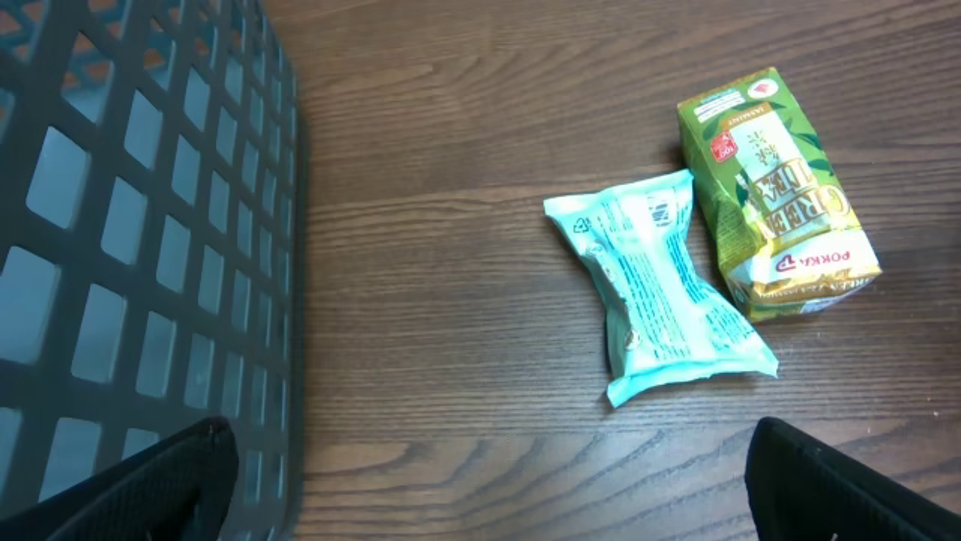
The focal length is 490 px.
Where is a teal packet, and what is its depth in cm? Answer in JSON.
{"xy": [682, 338], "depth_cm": 23.7}
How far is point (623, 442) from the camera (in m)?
0.256
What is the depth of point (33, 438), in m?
0.110
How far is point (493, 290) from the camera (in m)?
0.302
